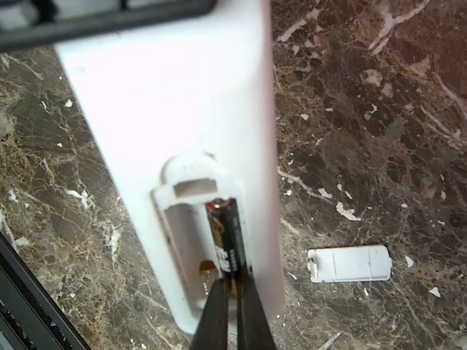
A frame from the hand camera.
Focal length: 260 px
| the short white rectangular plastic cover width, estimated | 2.6 cm |
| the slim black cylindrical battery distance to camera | 7.5 cm |
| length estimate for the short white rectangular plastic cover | 6.4 cm |
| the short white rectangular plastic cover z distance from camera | 20.3 cm |
